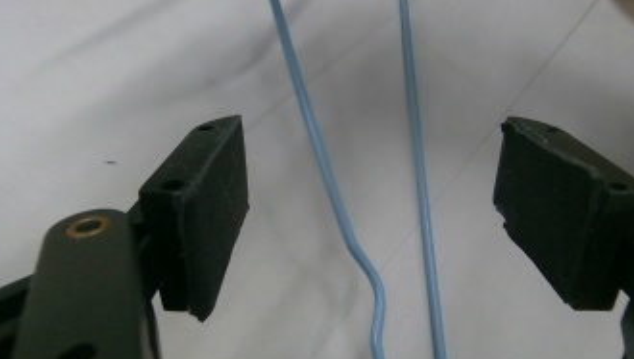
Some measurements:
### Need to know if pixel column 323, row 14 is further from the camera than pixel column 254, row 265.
Yep.

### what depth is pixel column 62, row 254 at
7.0 cm.

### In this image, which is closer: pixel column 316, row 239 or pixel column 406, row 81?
Pixel column 316, row 239.

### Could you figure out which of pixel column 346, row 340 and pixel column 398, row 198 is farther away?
Pixel column 398, row 198.

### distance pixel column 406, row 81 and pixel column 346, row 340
14.4 cm.

